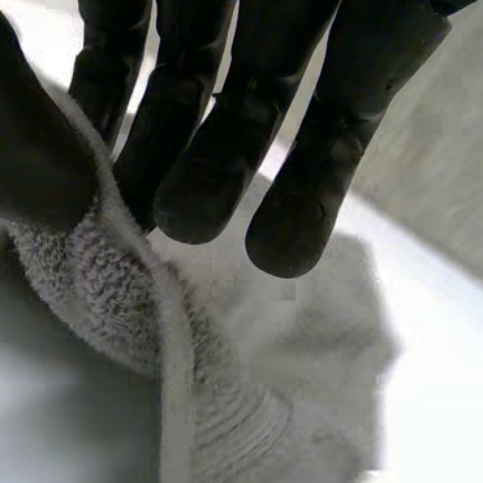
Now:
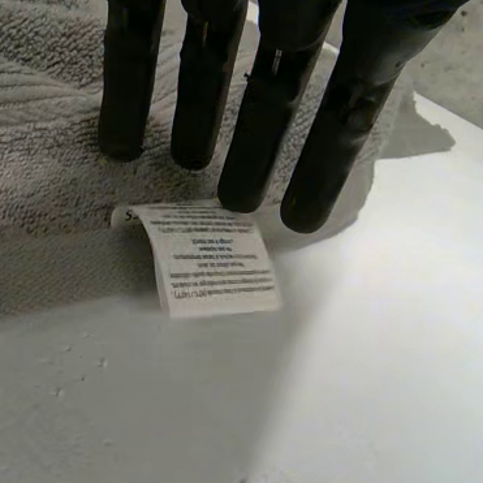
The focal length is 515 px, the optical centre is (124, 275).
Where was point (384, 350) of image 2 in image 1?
out of view
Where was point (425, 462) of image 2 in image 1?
out of view
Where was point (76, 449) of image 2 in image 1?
out of view
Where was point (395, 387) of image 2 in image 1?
out of view
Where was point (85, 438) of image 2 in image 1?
out of view
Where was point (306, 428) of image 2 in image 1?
out of view
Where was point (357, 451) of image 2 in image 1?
out of view
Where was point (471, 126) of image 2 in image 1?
out of view
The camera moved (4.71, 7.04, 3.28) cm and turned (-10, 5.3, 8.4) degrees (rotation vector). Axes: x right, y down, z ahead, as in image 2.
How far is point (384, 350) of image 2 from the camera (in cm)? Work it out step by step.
Same point in image 1: out of view, so can't triangulate
Depth: about 16.4 cm
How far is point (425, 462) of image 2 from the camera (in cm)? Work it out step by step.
Same point in image 1: out of view, so can't triangulate
Depth: about 13.7 cm
